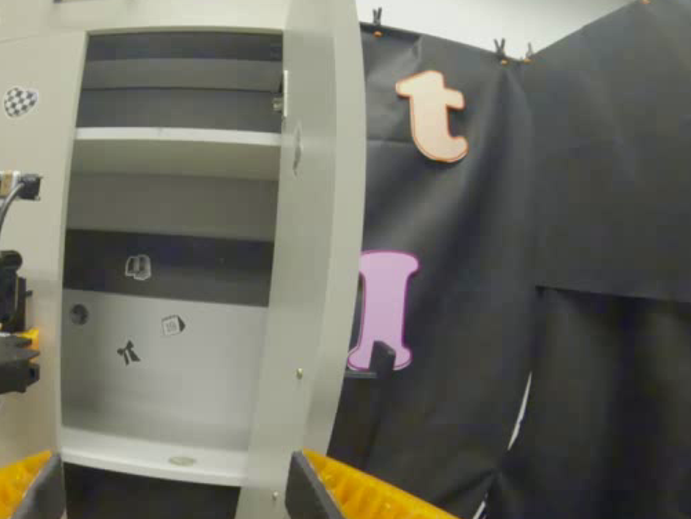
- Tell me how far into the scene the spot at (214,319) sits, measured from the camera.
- Depth: 39.9 centimetres.
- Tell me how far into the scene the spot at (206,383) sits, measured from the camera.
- Depth: 39.6 centimetres.
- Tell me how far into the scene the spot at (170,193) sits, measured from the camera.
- Depth: 36.8 centimetres.
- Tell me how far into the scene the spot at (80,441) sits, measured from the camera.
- Depth: 24.8 centimetres.
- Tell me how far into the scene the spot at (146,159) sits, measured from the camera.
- Depth: 28.7 centimetres.
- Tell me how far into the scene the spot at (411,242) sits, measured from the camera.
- Depth: 54.0 centimetres.
